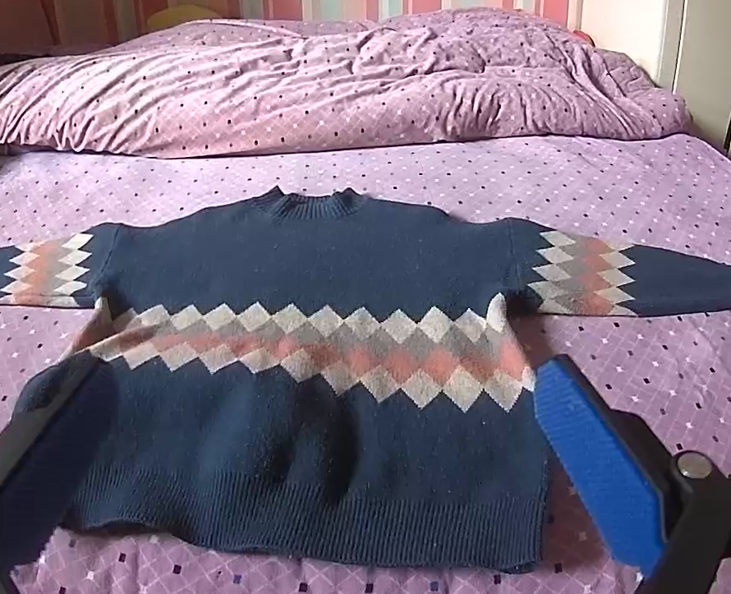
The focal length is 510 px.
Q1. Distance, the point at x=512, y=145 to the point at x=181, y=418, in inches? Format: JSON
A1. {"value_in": 32.9}

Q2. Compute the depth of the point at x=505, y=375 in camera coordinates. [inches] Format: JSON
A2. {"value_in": 20.6}

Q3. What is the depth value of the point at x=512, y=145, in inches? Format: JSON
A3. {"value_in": 38.9}

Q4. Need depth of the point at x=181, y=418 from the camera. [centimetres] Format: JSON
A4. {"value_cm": 46.1}

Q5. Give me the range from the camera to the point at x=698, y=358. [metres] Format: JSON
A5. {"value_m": 0.528}

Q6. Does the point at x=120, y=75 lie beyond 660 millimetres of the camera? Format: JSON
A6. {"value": true}

